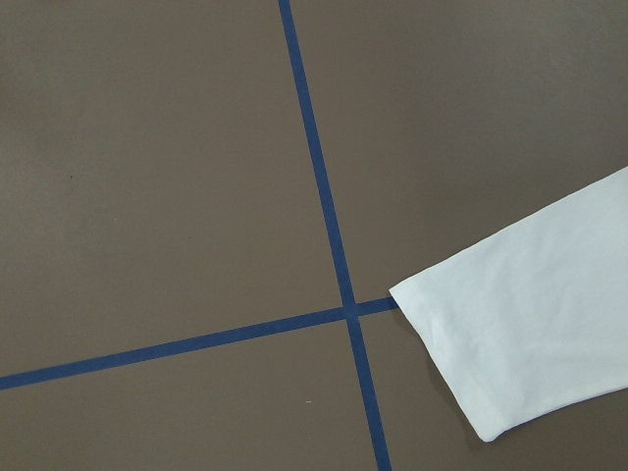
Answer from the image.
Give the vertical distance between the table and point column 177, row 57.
0 mm.
